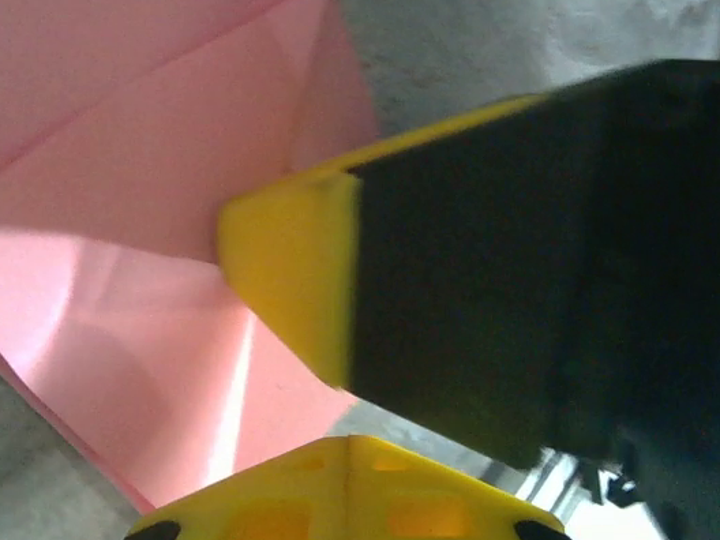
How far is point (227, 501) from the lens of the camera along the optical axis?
0.225 feet

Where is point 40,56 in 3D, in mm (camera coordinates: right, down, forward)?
(-49, -33, 79)

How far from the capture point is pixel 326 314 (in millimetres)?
83

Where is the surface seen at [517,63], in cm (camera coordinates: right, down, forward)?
(5.0, -6.6, 17.2)

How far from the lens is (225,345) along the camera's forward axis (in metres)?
0.114

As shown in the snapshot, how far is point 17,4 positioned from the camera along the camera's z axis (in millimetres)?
76

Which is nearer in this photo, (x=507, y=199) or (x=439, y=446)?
(x=507, y=199)

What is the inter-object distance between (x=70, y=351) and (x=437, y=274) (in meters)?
0.065

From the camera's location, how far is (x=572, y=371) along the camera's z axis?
83 millimetres

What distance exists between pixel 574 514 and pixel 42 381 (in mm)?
289

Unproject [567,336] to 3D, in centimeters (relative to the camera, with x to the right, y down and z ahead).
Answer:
(3.0, 1.0, 8.0)

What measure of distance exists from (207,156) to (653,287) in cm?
8.0

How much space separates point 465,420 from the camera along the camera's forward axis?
0.084 m

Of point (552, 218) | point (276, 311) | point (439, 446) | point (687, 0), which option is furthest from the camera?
point (687, 0)

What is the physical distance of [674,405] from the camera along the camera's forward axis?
3.16 inches

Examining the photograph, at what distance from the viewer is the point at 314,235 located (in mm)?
80

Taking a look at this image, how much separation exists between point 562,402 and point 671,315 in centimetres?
2.1

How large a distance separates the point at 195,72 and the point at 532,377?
7.9 centimetres

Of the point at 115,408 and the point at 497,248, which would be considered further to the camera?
the point at 115,408

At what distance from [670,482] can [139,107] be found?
4.07 inches

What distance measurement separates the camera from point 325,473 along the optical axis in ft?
0.250

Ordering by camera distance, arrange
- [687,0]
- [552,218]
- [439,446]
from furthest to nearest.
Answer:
[687,0], [439,446], [552,218]

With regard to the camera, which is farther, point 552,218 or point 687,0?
point 687,0
